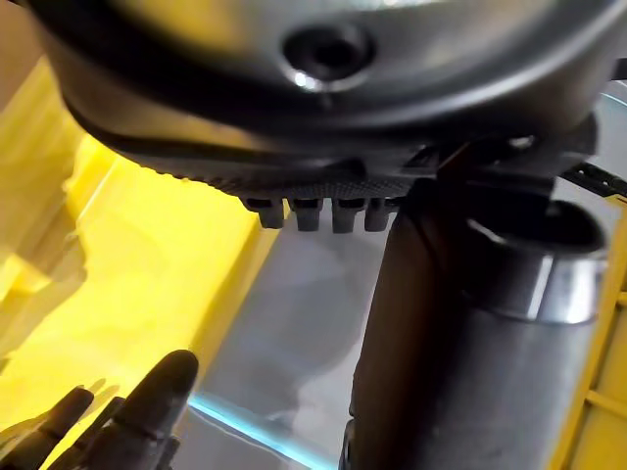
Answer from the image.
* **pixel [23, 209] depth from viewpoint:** 118 mm
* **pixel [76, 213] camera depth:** 137 mm
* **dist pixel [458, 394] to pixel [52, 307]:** 178 mm
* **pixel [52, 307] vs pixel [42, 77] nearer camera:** pixel [42, 77]
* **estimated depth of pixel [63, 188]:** 127 mm
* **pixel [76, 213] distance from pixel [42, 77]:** 57 mm
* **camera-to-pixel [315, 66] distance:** 45 mm
